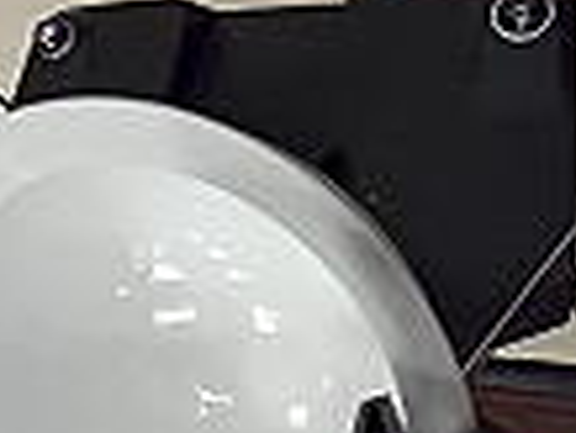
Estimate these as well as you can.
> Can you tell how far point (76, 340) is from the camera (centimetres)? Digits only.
17.5
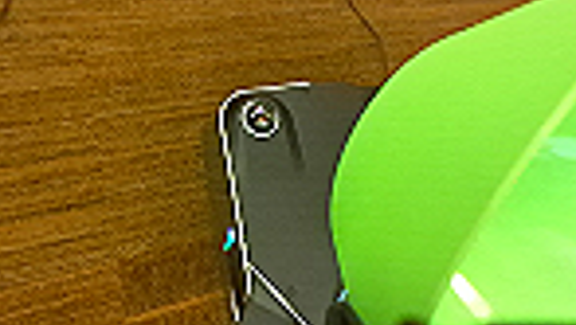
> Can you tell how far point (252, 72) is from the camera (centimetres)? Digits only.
92.2
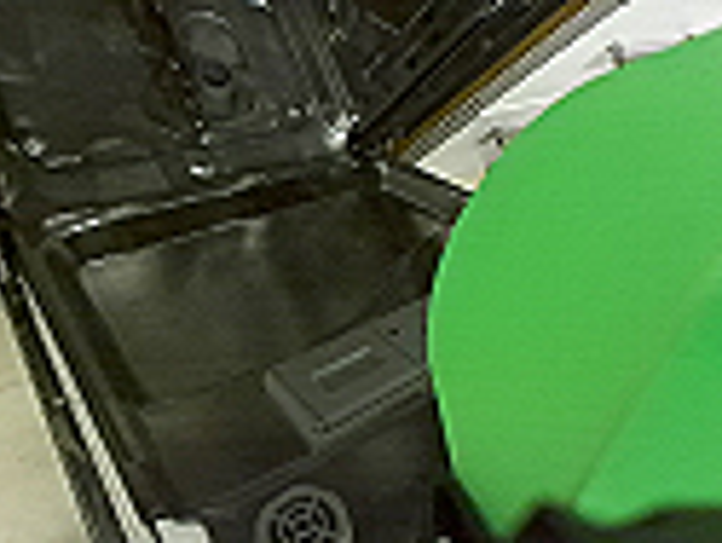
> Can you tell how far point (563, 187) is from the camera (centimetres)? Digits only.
12.4
